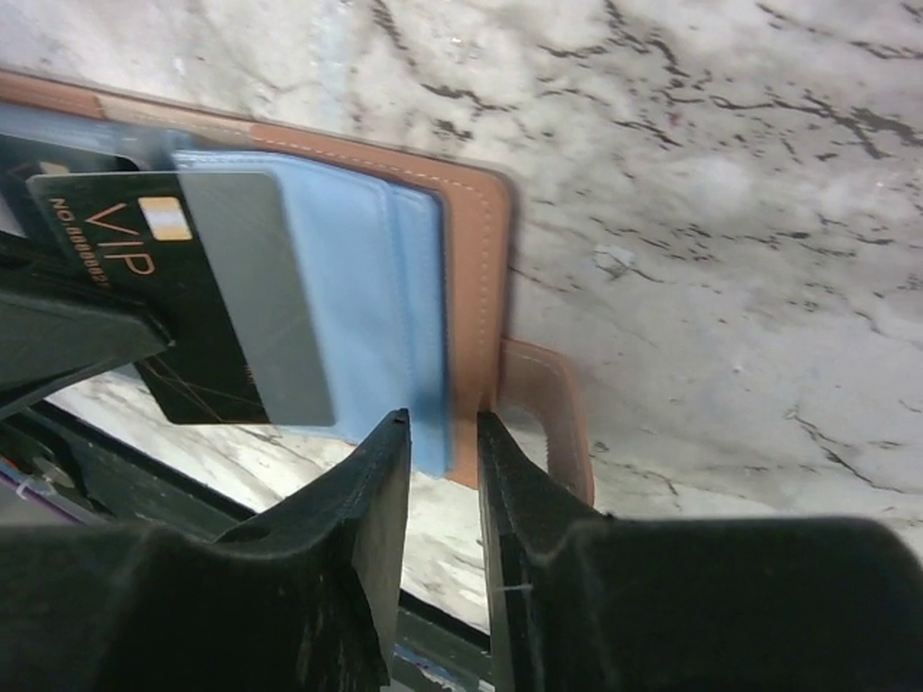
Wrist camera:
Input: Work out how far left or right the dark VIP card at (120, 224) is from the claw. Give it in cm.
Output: 7.4 left
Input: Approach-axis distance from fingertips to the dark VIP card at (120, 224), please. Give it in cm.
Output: 2.5
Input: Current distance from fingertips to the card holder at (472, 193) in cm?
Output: 6.4
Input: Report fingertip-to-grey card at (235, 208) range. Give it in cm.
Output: 7.3
